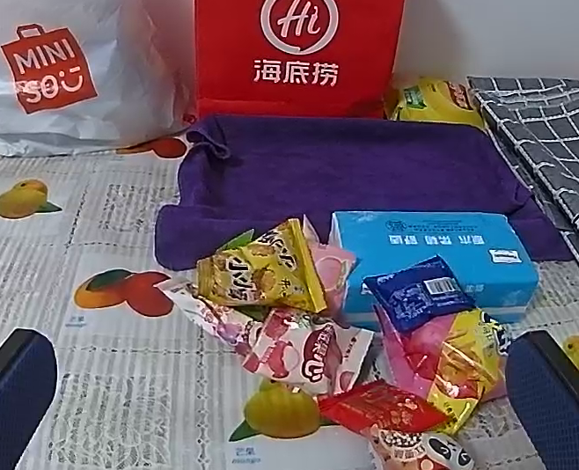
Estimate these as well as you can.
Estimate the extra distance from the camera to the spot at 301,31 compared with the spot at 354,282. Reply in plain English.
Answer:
It's 184 mm farther away.
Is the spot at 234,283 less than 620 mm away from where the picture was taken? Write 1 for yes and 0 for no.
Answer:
1
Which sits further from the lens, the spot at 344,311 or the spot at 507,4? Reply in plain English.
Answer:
It's the spot at 507,4.
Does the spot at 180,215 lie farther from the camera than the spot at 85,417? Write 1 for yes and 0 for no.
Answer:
1
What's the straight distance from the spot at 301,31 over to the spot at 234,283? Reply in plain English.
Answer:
I get 334 mm.
